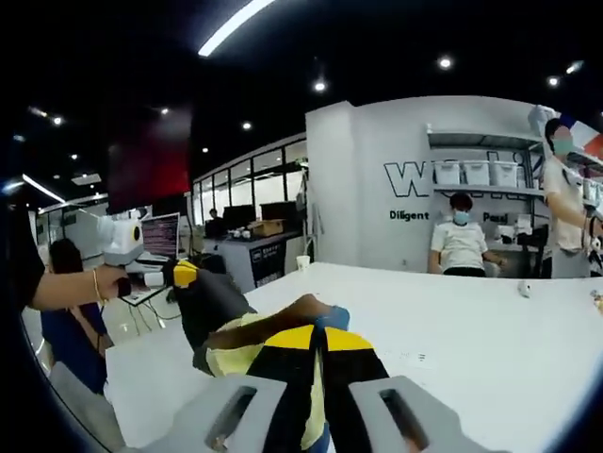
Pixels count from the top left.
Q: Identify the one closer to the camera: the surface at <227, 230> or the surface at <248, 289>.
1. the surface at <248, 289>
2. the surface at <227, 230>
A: 1
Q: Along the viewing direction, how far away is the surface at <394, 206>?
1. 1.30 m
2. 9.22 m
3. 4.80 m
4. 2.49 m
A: 4
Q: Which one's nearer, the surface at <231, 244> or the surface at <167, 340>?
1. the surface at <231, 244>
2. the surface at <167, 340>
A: 2
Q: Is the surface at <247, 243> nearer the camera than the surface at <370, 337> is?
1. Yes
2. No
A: 2
